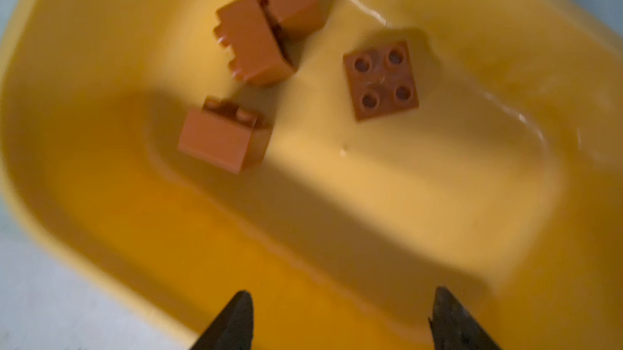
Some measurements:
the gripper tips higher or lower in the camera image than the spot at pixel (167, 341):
higher
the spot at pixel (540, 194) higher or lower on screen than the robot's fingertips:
higher
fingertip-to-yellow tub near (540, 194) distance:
13.5 cm
